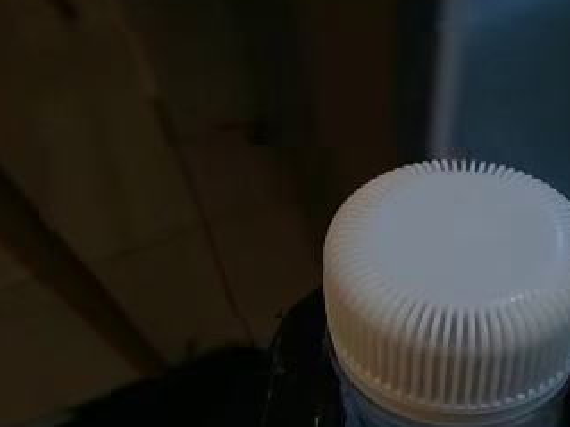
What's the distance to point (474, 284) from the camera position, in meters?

around 0.066 meters

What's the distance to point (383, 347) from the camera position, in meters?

around 0.068 meters

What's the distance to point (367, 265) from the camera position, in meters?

around 0.070 meters

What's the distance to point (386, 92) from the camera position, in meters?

around 0.365 meters

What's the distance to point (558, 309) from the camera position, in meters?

around 0.064 meters

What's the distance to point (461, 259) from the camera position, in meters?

around 0.069 meters

